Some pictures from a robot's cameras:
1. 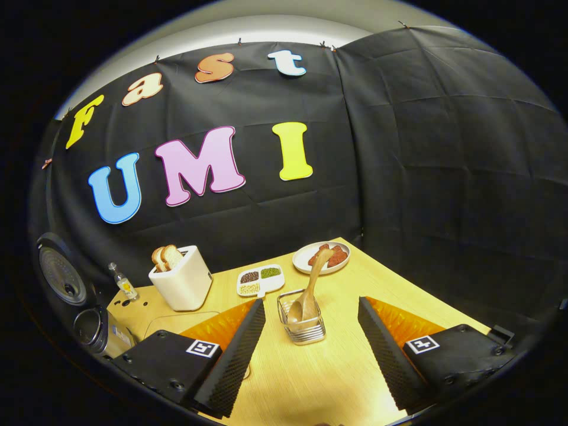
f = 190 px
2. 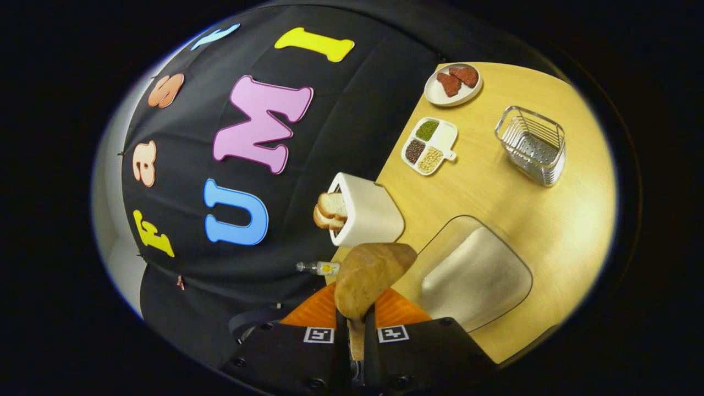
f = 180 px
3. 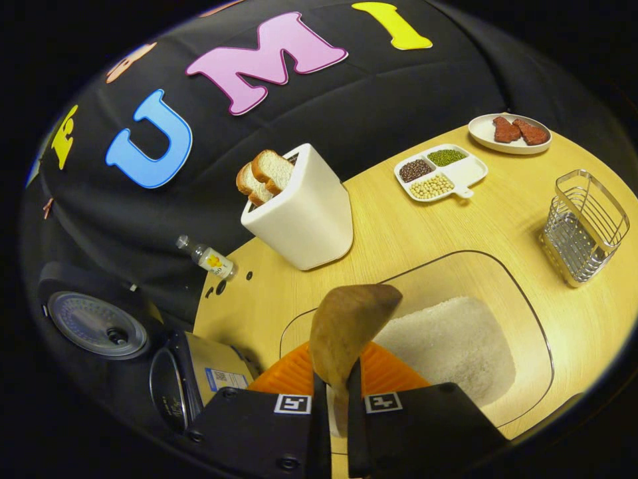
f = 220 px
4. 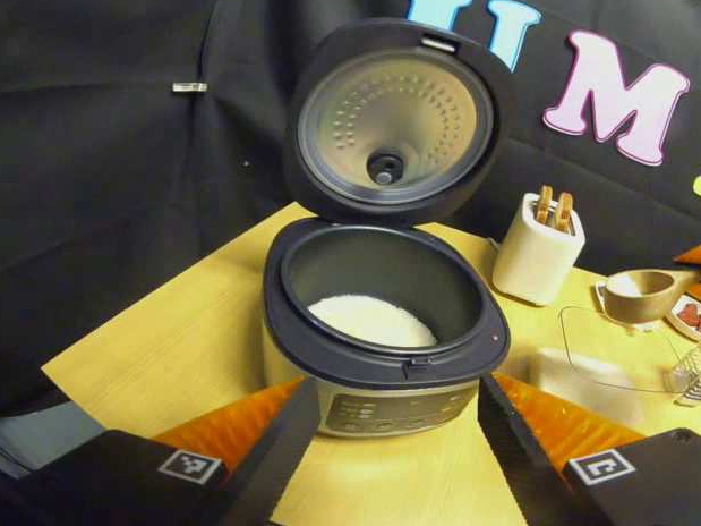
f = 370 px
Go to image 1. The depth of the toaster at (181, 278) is 458 mm.
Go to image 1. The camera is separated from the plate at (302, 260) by 669 mm.
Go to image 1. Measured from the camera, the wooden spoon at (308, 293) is 337 mm away.
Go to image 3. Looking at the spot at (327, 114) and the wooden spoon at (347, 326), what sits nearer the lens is the wooden spoon at (347, 326).
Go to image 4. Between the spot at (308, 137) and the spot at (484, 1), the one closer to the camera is the spot at (308, 137).
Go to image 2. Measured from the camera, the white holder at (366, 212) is 386 mm away.
